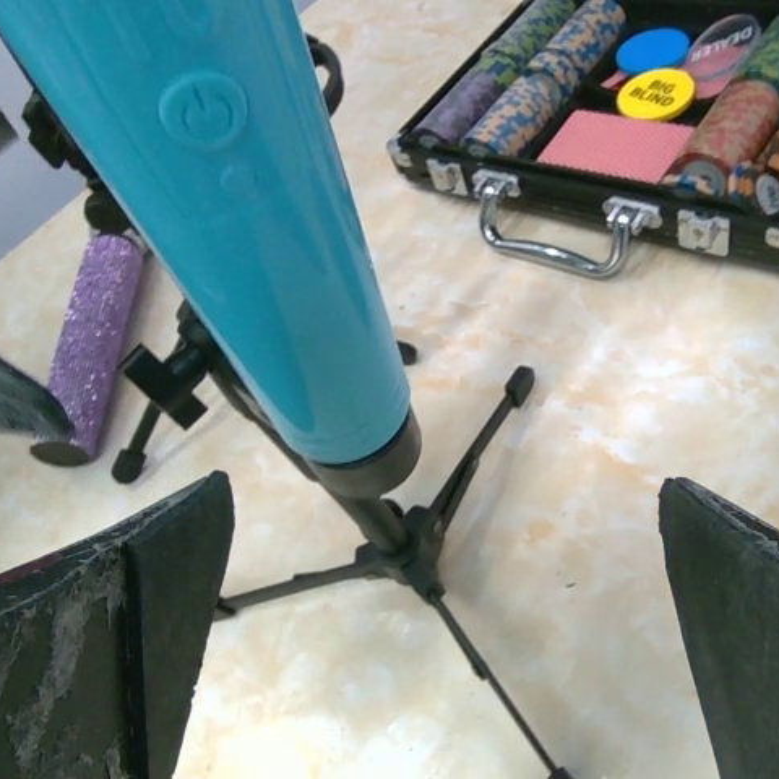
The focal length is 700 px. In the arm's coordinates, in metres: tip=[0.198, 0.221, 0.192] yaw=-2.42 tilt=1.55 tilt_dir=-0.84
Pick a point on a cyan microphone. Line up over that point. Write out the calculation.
Cyan microphone: pixel (247, 211)
Going straight down, the gripper lands at: (577, 715)
Error right in the image ~ -0.011 m
Error up in the image ~ 0.009 m
Image right, in the arm's axes = (cos(yaw), sin(yaw)) = (cos(-2.42), sin(-2.42)) = (-0.751, -0.661)
Image up, in the arm's axes = (-sin(yaw), cos(yaw)) = (0.661, -0.751)
Move = error right * image right + error up * image up = -0.011 * (-0.751, -0.661) + 0.009 * (0.661, -0.751) = (0.014, 0.001) m
Goal = tip + move = (0.198, 0.221) + (0.014, 0.001) = (0.212, 0.222) m
Distance to move = sqrt(0.014**2 + 0.001**2) = 0.014 m
Lined up before the move (within 0.02 m)? 0.014 < 0.02, so yes
